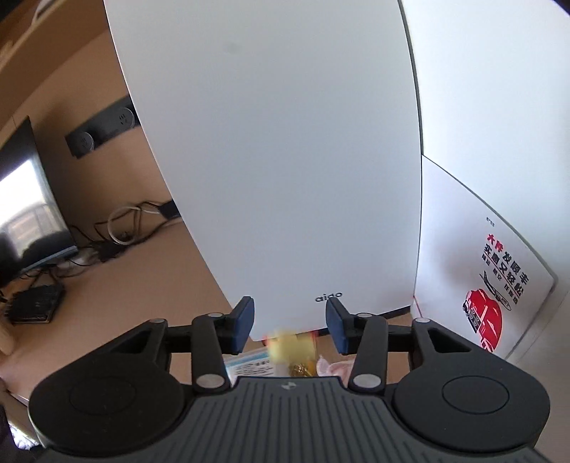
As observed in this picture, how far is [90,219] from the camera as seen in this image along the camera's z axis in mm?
671

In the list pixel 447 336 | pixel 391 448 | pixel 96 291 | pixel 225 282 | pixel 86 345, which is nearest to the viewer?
pixel 391 448

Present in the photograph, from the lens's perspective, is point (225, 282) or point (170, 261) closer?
point (225, 282)

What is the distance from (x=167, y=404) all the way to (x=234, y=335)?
4.9 cm

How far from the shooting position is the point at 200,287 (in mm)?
472

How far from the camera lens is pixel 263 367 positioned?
0.913 ft

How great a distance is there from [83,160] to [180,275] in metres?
0.47

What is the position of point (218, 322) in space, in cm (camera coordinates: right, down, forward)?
(-2.7, 3.0, 9.6)

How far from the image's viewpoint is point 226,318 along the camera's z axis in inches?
3.94

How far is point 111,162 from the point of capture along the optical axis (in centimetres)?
58.2

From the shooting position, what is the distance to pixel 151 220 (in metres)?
0.69

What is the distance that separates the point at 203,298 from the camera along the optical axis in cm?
44.3

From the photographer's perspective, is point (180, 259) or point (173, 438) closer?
point (173, 438)

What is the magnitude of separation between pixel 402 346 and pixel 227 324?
6.6 centimetres

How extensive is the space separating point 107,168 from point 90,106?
7.42 inches

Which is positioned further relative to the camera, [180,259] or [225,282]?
[180,259]

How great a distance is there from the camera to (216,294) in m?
0.45

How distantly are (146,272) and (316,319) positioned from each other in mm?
470

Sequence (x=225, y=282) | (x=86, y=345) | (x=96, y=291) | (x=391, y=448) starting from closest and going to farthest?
1. (x=391, y=448)
2. (x=225, y=282)
3. (x=86, y=345)
4. (x=96, y=291)

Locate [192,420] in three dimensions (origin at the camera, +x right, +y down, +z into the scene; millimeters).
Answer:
(-20, 36, 43)

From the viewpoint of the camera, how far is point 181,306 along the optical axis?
441mm

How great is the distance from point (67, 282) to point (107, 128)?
522 mm

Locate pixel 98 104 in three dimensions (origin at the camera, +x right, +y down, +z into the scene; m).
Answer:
(-0.490, -0.354, 0.478)
